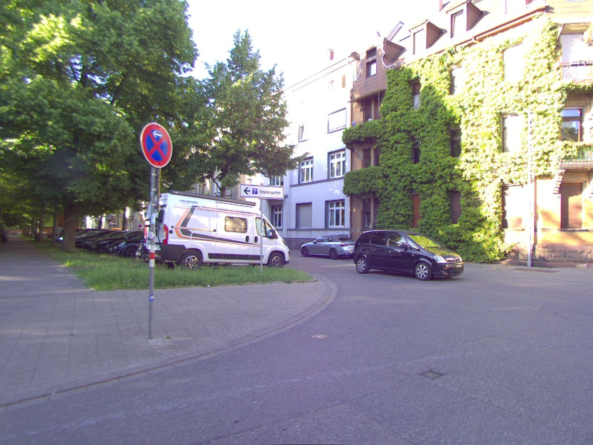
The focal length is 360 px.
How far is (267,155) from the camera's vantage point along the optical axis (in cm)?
1746

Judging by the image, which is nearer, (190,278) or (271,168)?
(190,278)

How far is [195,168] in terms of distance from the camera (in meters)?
17.6

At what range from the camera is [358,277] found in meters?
11.6

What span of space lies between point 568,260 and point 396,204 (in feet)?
29.9

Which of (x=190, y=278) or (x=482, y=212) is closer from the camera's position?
(x=190, y=278)

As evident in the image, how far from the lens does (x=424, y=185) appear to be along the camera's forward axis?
20.9m

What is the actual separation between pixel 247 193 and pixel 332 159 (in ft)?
59.3

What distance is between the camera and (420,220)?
2079cm

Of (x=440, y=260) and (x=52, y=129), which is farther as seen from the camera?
(x=52, y=129)

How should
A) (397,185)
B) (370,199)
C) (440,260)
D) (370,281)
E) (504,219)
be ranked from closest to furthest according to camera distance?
(370,281)
(440,260)
(504,219)
(397,185)
(370,199)

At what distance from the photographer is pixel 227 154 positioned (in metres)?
19.3

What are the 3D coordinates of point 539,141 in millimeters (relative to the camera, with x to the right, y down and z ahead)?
(11118, -3549, 16271)

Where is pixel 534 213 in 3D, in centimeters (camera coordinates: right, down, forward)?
(1113, -42, 1662)

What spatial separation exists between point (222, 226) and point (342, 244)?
10.6 metres

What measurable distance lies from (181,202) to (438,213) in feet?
46.3

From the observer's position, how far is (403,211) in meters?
22.0

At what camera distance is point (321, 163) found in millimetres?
29305

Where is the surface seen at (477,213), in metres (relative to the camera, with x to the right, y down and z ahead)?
(9.29, -0.42, 18.38)

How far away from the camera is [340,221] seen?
2780cm

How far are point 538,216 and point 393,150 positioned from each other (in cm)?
892

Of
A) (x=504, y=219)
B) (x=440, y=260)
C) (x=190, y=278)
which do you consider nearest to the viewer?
(x=190, y=278)

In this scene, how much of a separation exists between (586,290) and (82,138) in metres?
18.1
